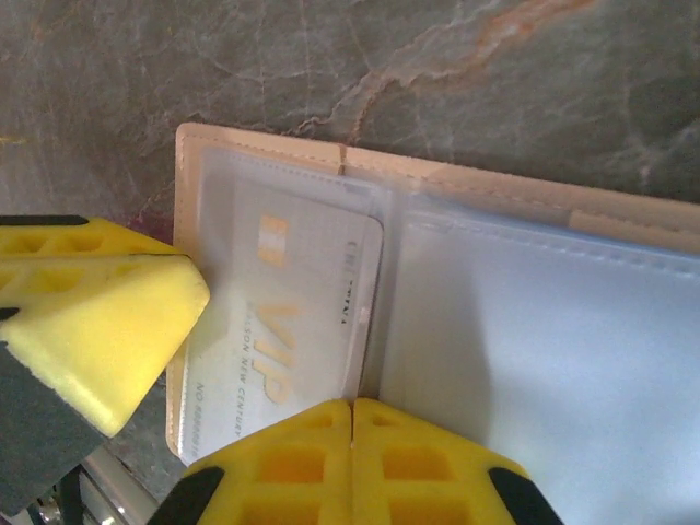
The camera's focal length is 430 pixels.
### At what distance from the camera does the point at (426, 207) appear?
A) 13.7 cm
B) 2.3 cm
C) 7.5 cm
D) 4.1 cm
C

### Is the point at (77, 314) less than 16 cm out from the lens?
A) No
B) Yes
B

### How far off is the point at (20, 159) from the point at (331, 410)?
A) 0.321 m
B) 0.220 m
B

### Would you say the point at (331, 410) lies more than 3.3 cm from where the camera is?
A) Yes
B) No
A

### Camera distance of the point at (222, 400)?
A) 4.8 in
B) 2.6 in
A

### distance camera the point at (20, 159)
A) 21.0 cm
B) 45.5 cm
A

